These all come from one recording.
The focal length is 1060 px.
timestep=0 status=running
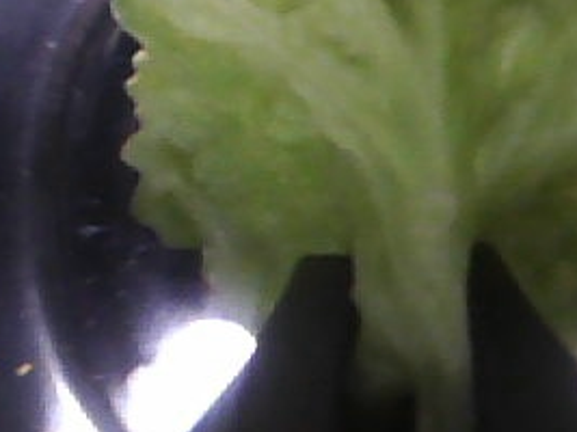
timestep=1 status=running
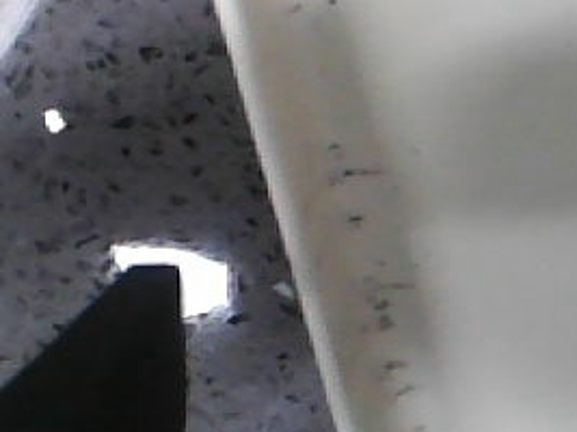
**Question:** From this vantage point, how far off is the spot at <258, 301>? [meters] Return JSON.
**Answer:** {"result_m": 0.169}

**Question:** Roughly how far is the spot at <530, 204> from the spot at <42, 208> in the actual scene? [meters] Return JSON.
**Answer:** {"result_m": 0.075}

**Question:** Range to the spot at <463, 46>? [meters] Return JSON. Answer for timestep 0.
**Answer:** {"result_m": 0.102}

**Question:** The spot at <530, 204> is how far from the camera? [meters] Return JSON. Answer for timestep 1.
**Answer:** {"result_m": 0.157}

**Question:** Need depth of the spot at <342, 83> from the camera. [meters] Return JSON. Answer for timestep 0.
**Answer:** {"result_m": 0.105}

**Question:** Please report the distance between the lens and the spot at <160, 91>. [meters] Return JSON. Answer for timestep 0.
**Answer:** {"result_m": 0.115}

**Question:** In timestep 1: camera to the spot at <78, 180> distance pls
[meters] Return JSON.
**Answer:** {"result_m": 0.170}

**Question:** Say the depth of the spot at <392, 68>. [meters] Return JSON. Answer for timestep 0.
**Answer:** {"result_m": 0.103}

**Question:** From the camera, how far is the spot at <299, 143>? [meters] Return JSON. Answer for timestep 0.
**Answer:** {"result_m": 0.111}

